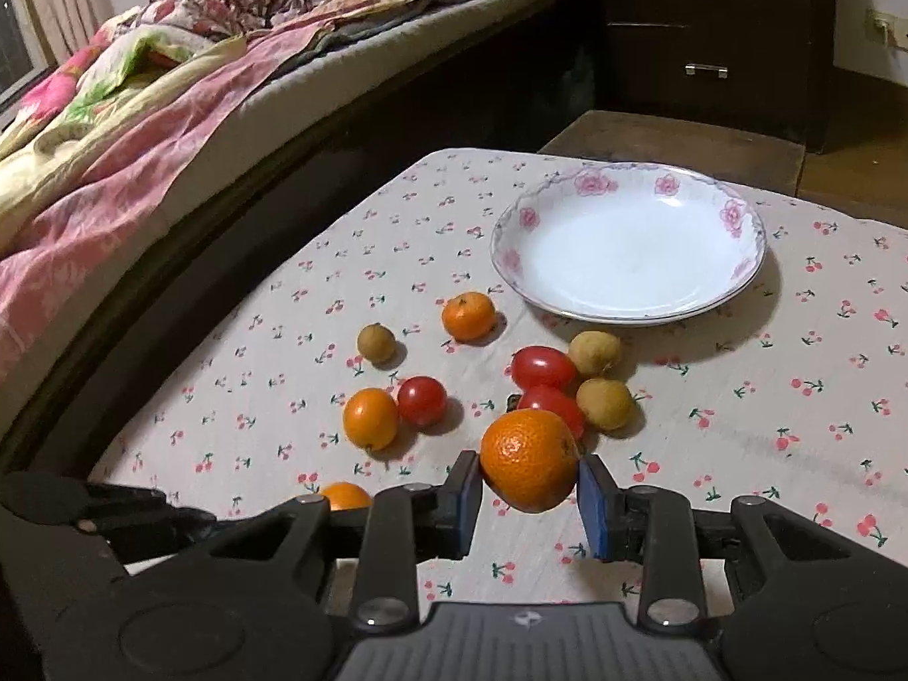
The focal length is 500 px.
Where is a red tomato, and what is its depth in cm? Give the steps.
Location: (421, 397)
Edges: (422, 376), (422, 427)
Size in pixels = 427 - 376 = 51 px
Real size ≈ 2.8 cm
Depth = focal length · real size / size in pixels = 500 · 2.8 / 51 = 27.5 cm
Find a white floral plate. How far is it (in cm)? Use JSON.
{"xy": [630, 243], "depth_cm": 35.0}
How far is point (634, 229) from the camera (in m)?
0.359
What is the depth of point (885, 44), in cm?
87.8
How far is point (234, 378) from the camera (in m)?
0.331
